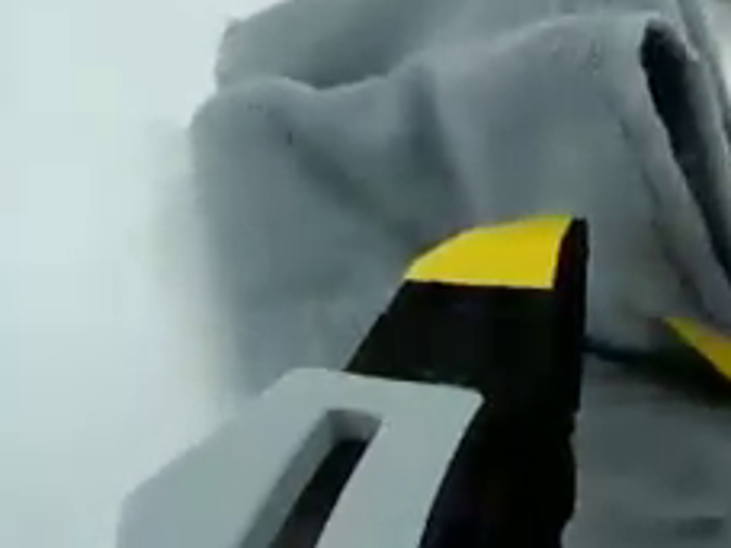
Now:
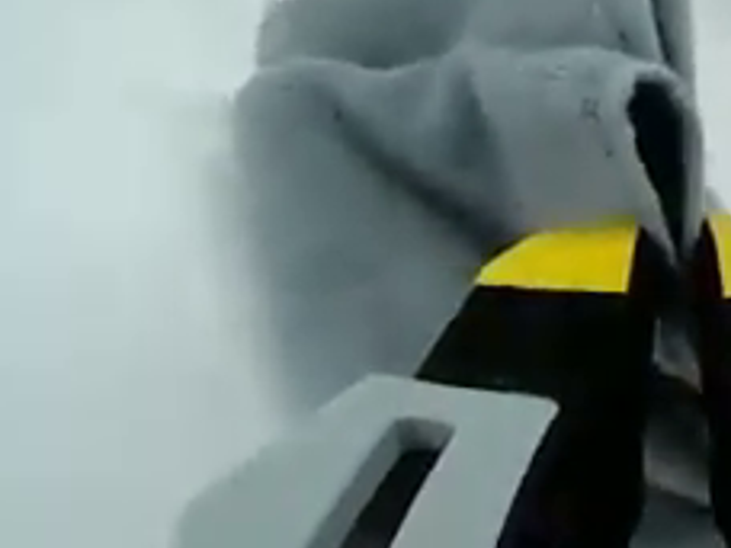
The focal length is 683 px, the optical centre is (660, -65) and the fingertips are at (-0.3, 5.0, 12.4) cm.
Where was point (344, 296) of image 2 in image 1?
[298, 309]
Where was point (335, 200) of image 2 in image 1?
[288, 217]
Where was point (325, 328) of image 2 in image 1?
[280, 341]
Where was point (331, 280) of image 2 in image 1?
[286, 294]
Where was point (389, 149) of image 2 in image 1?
[342, 166]
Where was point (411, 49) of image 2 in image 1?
[367, 67]
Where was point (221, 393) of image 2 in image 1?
[173, 403]
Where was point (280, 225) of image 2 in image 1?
[236, 243]
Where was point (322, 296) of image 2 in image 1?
[277, 310]
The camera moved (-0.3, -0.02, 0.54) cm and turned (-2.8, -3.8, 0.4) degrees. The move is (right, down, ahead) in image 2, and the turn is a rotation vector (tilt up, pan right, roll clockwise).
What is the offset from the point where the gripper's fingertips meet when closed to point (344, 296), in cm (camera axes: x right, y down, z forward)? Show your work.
Same point in image 1: (298, 309)
Lens distortion: too large to triangulate
Depth by eye ~ 13.6 cm
Right of the camera ~ -7.7 cm
Down from the camera ~ 8.8 cm
From the fingertips = (right, down, depth) - fingertips = (-7.7, 8.8, 13.6) - (-0.3, 5.0, 12.4) = (-7.4, 3.8, 1.2) cm
Would closing now pinch that exact spot? no
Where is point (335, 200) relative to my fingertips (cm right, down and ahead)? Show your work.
Same point in image 1: (288, 217)
Lens distortion: too large to triangulate
Depth by eye ~ 14.3 cm
Right of the camera ~ -7.9 cm
Down from the camera ~ 6.4 cm
From the fingertips = (right, down, depth) - fingertips = (-7.9, 6.4, 14.3) - (-0.3, 5.0, 12.4) = (-7.6, 1.4, 1.9) cm
Would closing now pinch that exact spot? no
